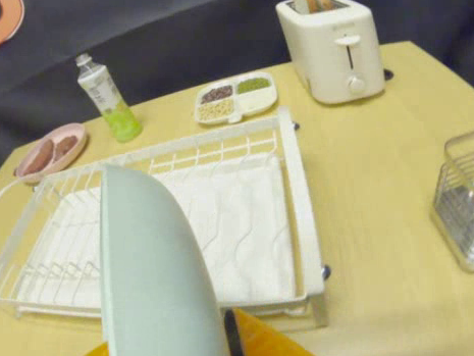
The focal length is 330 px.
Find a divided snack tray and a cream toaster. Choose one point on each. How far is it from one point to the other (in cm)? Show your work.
Divided snack tray: at (235, 98), depth ≈ 64.9 cm
Cream toaster: at (333, 48), depth ≈ 41.8 cm
Gap in the image plane ≈ 12.8 cm
Depth gap = 64.9 - 41.8 = 23.1 cm
Straight-line distance = sqrt(gap in the image plane^2 + depth gap^2) = sqrt(12.8^2 + 23.1^2) = 26.4 cm
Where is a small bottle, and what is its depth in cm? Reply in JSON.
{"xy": [107, 98], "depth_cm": 61.2}
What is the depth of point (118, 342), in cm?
7.6
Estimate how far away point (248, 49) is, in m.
0.776
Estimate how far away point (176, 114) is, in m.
0.721
